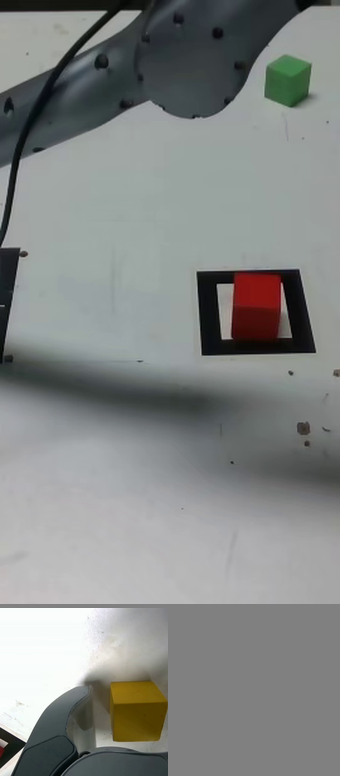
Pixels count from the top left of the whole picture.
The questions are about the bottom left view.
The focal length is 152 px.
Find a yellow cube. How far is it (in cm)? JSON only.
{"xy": [137, 710], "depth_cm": 11.5}
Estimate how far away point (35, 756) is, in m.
0.07
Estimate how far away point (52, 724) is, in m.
0.08
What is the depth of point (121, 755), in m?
0.06
